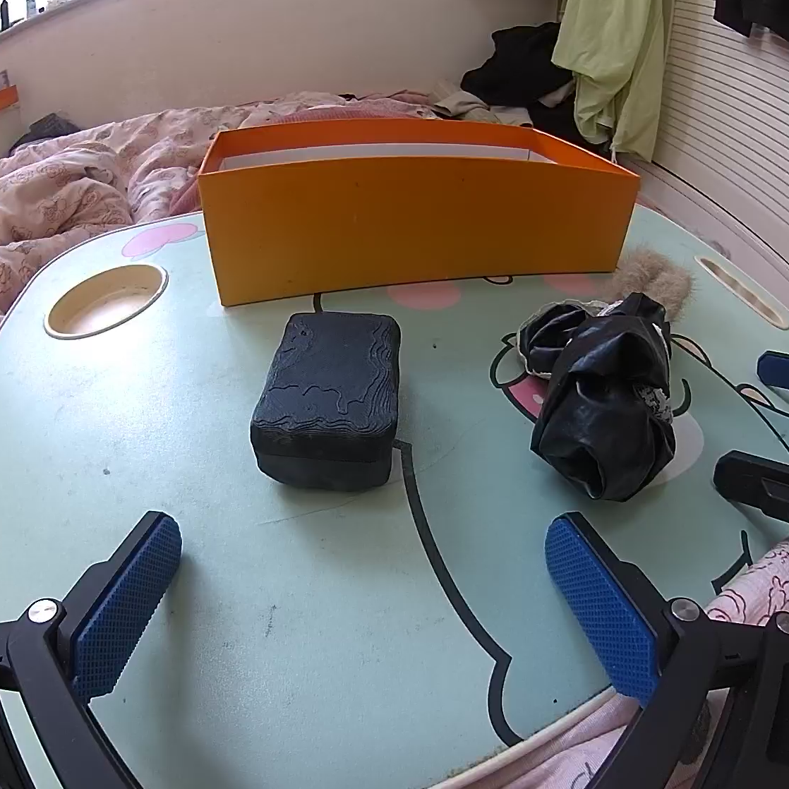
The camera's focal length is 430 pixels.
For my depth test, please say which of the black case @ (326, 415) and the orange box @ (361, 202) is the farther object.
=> the orange box
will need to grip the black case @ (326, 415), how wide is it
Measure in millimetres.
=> roughly 38 millimetres
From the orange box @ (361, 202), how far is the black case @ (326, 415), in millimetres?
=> roughly 111 millimetres
